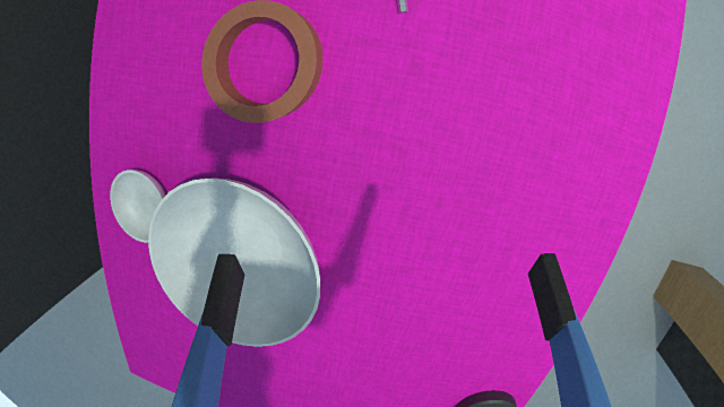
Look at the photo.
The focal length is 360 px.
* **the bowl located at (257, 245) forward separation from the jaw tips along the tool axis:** 14.2 cm
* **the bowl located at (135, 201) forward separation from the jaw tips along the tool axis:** 17.6 cm
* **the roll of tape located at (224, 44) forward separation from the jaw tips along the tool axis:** 22.3 cm
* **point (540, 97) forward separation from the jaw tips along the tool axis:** 19.0 cm
